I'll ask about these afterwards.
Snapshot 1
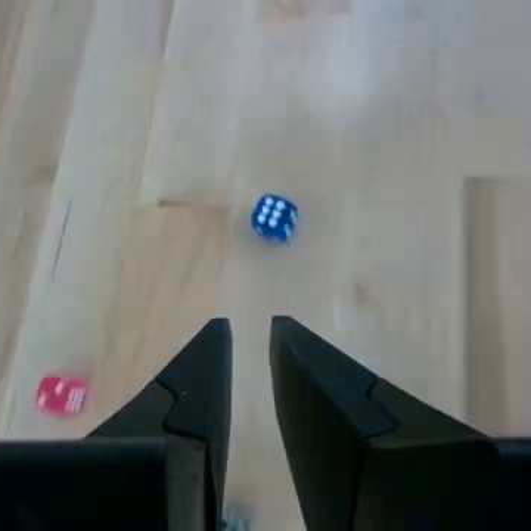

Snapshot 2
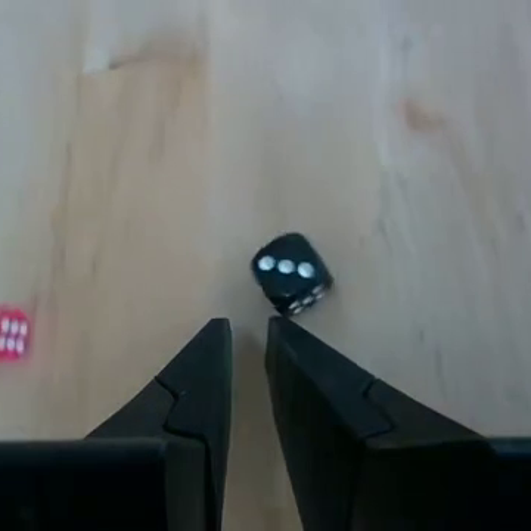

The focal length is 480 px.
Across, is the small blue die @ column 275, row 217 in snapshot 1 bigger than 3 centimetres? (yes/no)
no
